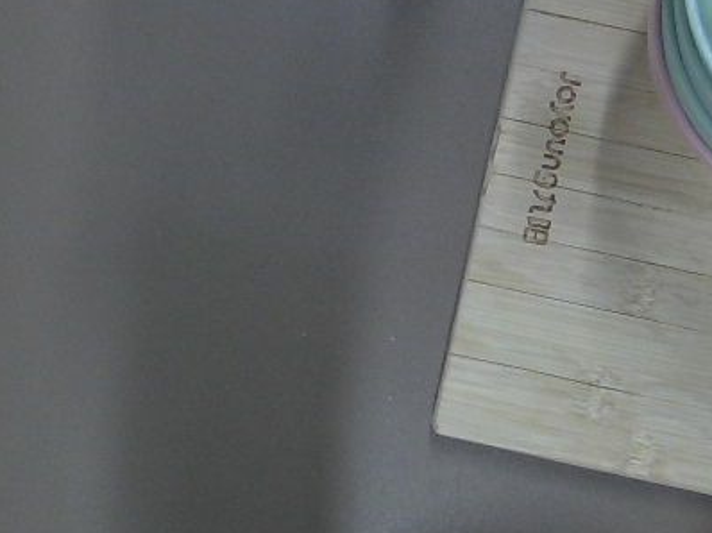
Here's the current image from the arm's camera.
Is the surface at <313, 297> more than 58cm from where the picture was taken? Reply YES or NO. -> NO.
Depth to the surface at <517, 217>, please. Measure in cm. -> 33.1cm.
Along the viewing direction, how far away is the surface at <553, 77> in cm? -> 32.7cm.
What distance is the surface at <292, 135> from the camera at in cm? -> 34.8cm.
Under 20cm from the camera, the surface at <500, 229>? Reply YES or NO. -> NO.
Depth of the surface at <523, 251> from the viewer in cm? -> 33.2cm.
